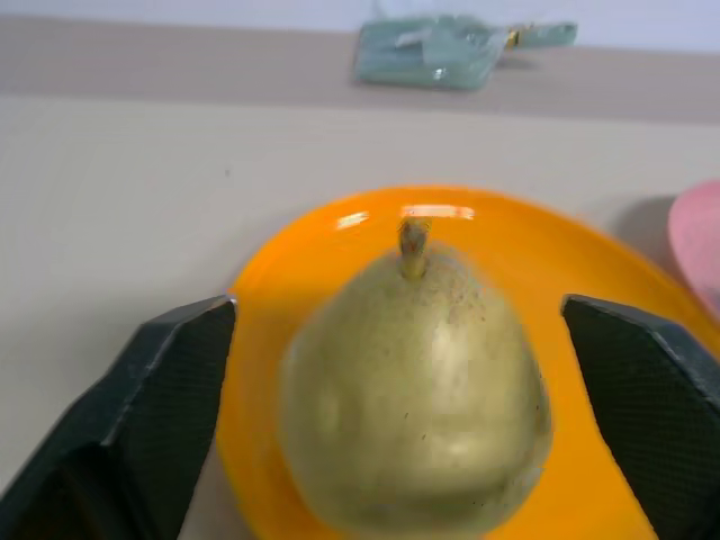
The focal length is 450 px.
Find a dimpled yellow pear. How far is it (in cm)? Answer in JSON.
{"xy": [416, 428], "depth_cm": 8.1}
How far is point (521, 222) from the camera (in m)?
0.24
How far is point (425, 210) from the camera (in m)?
0.24
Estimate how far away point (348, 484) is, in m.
0.09
